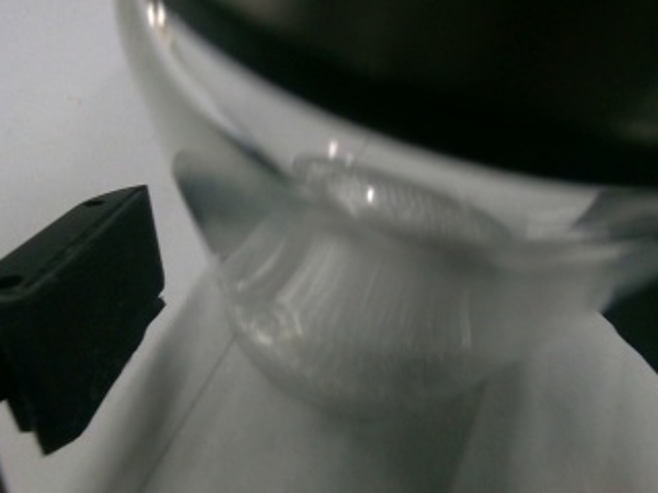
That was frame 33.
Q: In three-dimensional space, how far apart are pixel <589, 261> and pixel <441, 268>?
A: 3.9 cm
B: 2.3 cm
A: A
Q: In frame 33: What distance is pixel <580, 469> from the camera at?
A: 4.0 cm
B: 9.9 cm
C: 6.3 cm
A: B
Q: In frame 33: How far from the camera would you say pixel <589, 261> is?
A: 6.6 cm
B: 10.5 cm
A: B
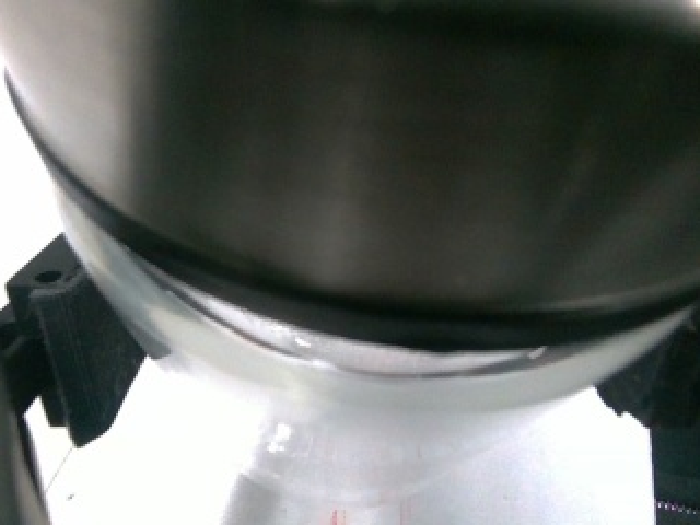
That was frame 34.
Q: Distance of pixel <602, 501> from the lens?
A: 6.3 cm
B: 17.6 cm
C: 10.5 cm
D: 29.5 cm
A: B
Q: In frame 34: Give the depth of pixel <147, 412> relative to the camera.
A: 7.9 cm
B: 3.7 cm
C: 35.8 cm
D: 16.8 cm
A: D
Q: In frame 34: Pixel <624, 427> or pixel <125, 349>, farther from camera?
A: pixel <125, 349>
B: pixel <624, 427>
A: B
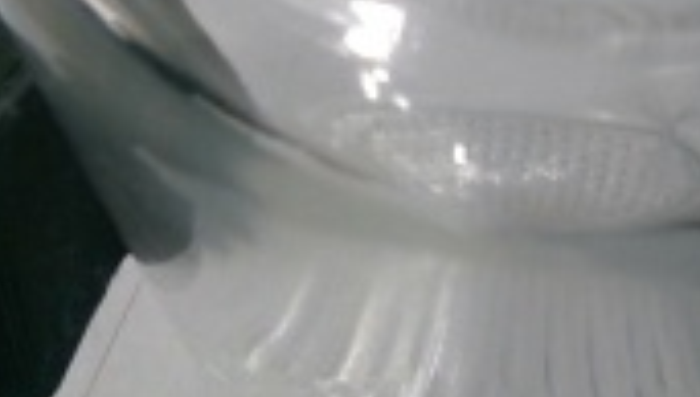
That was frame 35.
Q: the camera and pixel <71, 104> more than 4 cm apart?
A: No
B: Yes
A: B
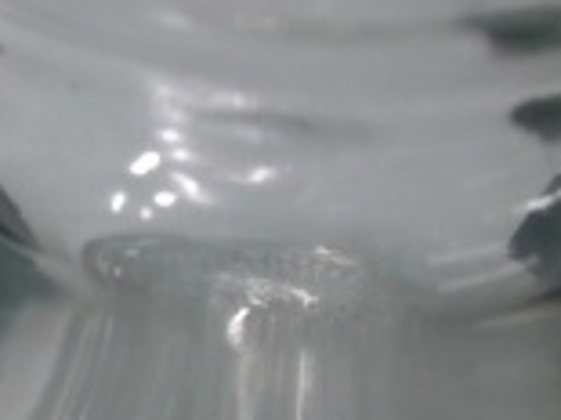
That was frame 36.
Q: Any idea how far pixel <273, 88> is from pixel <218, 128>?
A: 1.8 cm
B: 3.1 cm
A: A
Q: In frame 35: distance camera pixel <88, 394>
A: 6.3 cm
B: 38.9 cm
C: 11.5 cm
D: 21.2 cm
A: D
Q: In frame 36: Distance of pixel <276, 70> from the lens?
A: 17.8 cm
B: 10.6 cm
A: A
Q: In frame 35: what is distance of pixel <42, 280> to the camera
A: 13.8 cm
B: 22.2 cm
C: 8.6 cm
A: C
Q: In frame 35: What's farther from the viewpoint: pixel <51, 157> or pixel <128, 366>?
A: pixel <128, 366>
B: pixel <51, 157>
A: A
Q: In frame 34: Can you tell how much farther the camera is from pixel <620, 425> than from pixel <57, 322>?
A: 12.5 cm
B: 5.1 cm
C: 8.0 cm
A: A
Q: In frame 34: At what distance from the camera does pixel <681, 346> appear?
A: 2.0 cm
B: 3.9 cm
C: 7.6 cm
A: C
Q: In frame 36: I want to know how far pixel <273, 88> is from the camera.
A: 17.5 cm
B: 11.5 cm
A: A
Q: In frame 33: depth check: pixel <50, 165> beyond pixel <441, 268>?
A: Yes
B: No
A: A
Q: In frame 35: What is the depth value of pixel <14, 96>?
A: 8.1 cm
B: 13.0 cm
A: A
